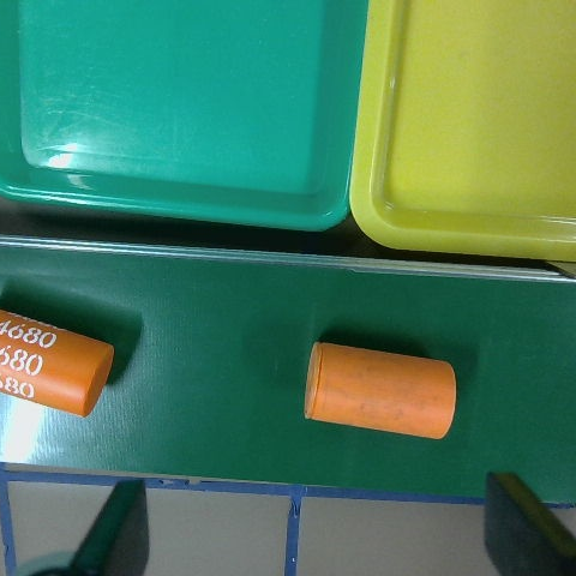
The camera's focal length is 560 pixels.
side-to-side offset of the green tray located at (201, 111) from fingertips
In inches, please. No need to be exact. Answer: 2 inches to the left
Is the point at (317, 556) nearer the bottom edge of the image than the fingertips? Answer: yes
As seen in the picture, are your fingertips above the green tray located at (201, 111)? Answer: no
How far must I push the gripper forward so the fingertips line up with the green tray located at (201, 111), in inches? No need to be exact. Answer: 9 inches
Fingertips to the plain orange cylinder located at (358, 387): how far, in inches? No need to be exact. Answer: 6 inches
